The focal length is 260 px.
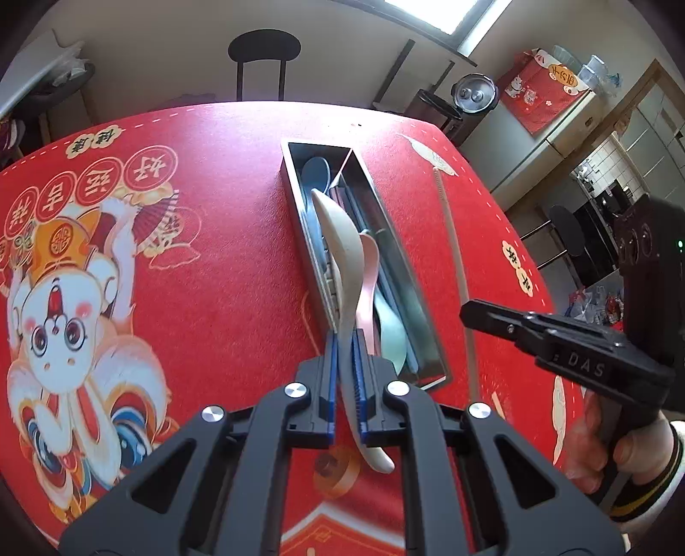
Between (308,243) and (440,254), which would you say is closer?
(308,243)

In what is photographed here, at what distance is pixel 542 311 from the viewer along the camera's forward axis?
38.7 cm

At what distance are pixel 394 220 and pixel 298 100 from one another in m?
1.10

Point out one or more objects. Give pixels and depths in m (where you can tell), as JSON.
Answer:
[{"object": "black dining chair", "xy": [264, 45]}, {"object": "refrigerator", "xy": [570, 133]}, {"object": "open electric pressure cooker", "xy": [473, 96], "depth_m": 1.071}, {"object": "red festive tablecloth", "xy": [223, 257], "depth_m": 0.222}]

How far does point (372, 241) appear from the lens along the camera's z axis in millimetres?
253

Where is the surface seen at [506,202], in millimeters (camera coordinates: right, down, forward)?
(1268, -559, 1702)

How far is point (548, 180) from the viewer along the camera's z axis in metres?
1.51

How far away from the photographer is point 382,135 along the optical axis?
426 millimetres

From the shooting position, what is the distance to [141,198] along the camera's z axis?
0.21 metres

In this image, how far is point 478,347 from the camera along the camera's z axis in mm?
286

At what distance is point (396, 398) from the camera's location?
0.07 metres

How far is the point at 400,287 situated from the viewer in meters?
0.26

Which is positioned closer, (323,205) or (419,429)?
(419,429)

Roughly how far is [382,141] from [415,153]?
69 mm

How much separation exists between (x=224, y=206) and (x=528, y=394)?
18.30 inches

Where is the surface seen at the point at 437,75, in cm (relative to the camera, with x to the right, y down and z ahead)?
(55.3, -115.5, 113.5)

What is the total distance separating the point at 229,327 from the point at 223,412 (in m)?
0.14

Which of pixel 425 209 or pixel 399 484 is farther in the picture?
pixel 425 209
